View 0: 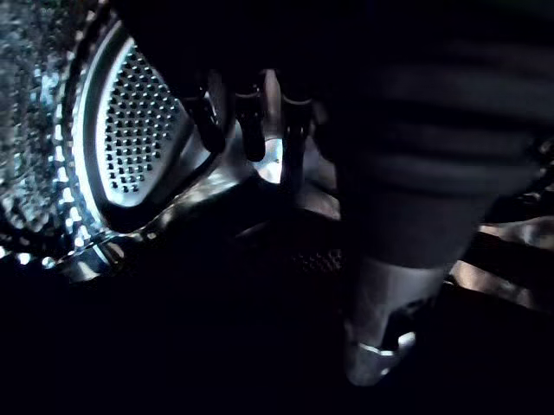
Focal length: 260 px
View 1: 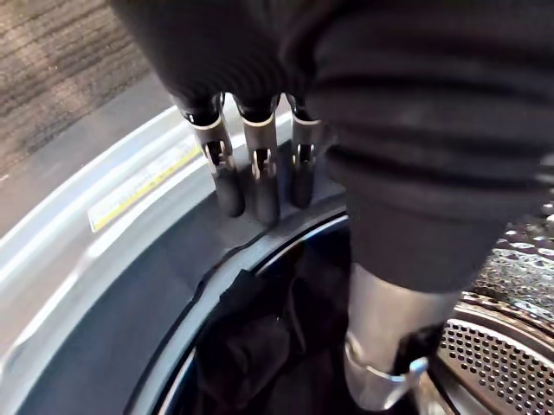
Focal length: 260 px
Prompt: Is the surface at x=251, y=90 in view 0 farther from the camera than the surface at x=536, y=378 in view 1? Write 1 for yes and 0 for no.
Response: 0

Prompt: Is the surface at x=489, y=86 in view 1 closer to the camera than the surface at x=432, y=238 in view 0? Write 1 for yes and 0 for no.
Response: 1

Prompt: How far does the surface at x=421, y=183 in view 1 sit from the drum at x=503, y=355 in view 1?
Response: approx. 54.2 cm

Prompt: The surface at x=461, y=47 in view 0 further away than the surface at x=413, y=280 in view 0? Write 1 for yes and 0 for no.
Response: 0

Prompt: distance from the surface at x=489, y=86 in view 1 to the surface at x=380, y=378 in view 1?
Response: approx. 7.4 cm

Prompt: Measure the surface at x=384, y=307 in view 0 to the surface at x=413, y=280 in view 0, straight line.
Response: approx. 1.1 cm

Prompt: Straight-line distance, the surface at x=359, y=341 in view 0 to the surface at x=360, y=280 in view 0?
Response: approx. 2.4 cm

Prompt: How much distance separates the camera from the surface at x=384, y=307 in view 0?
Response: approx. 7.2 cm

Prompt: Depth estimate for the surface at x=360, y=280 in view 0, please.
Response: approx. 7.1 cm

